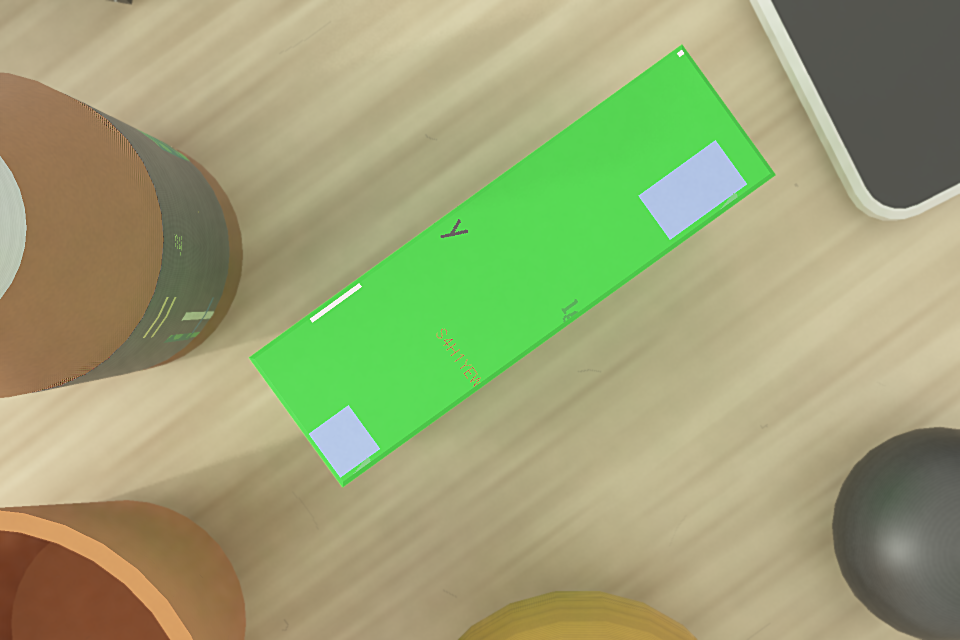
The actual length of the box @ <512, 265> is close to 85 millimeters.
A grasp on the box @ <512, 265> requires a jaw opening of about 25 millimeters.
